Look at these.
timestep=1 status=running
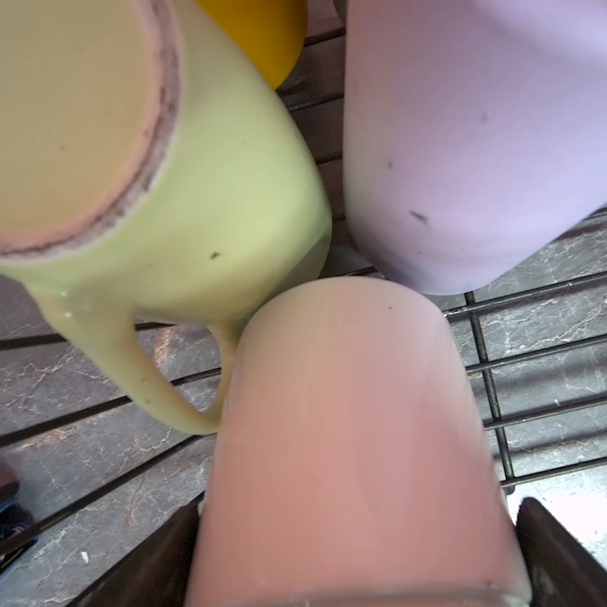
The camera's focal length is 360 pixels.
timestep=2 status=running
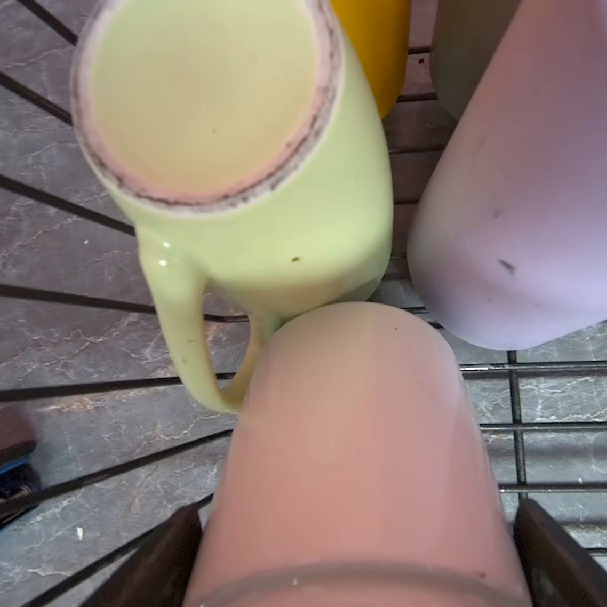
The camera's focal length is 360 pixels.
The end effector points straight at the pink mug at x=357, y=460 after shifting 1mm to the right and 32mm up.
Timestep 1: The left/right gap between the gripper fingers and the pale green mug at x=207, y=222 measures 31mm to the left.
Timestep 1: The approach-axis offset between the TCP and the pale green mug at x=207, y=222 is 17mm.
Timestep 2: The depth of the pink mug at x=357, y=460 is 72mm.
